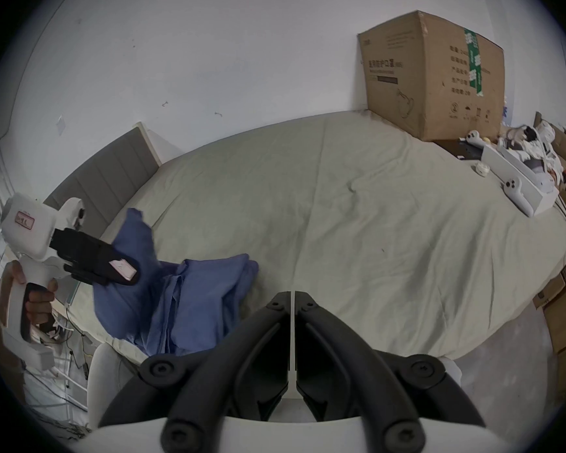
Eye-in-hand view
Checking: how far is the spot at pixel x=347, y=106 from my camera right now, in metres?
Approximately 0.933 m
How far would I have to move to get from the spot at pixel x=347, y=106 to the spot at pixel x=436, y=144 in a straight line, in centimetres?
Approximately 67.2 cm
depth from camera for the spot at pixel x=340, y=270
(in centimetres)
Approximately 26.3 cm
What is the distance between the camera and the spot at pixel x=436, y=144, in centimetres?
Approximately 45.9 cm
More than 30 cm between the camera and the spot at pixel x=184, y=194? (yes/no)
Yes
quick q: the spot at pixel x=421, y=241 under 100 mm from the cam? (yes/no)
No
